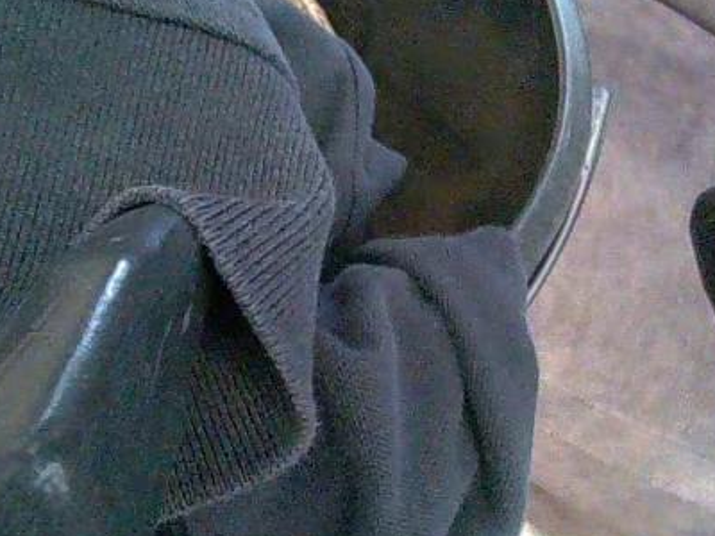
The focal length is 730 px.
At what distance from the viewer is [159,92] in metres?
0.108

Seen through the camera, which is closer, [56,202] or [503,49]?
[56,202]

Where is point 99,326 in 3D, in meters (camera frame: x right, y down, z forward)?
(-0.023, 0.005, 0.064)

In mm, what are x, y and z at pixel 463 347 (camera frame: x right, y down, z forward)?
(22, 16, 150)

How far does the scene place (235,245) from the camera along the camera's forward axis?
0.087 metres

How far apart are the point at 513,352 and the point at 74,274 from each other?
108 millimetres

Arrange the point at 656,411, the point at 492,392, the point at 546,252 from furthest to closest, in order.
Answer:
the point at 656,411 → the point at 546,252 → the point at 492,392

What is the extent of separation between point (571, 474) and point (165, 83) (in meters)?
0.603

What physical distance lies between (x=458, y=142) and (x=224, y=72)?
0.194 meters

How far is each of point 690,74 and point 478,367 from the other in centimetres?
68.4

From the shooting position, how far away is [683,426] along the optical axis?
57.0cm

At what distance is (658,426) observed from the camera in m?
0.572

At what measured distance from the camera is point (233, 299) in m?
0.089

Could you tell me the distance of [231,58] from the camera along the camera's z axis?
0.366 feet

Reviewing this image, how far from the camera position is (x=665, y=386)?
22.46 inches

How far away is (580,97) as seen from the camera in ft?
0.785

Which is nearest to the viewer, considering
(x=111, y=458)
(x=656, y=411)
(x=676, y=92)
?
(x=111, y=458)

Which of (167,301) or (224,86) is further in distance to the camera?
(224,86)

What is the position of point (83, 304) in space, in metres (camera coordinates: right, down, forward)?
(-0.025, 0.003, 0.065)

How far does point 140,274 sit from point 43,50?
5.0cm

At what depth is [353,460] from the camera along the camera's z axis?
0.384 feet

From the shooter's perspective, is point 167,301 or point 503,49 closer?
point 167,301

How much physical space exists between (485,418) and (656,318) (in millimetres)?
483
